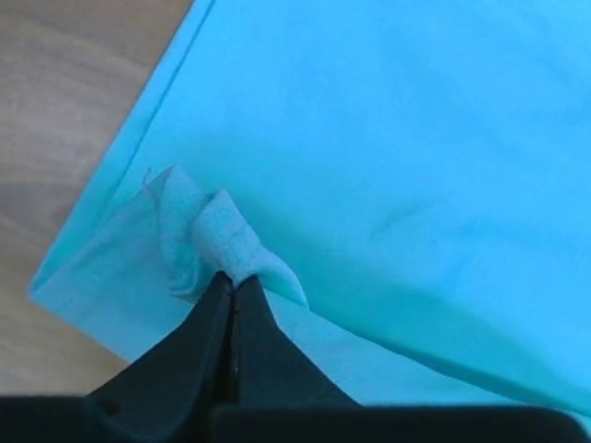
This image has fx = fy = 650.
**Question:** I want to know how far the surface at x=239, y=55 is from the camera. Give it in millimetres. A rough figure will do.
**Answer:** The camera sees the surface at x=239, y=55 at a depth of 231mm.

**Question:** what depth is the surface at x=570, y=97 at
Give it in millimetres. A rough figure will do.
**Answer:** The camera depth at the surface at x=570, y=97 is 256mm.

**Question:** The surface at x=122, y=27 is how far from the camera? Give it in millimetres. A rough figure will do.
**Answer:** The estimated depth of the surface at x=122, y=27 from the camera is 223mm.

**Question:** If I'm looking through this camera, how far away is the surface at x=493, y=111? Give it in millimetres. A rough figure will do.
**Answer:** The image puts the surface at x=493, y=111 at a depth of 250mm.

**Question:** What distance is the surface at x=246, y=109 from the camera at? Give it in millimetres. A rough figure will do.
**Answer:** The surface at x=246, y=109 appears at a camera distance of 233mm.

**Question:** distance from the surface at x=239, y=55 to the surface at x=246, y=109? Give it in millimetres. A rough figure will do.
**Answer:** The surface at x=239, y=55 and the surface at x=246, y=109 sit about 20mm from each other.

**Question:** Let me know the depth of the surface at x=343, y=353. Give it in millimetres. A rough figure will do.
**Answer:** From where the picture was taken, the surface at x=343, y=353 is about 233mm away.

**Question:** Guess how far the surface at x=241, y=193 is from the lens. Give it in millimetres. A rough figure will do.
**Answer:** From the lens, the surface at x=241, y=193 is about 234mm away.

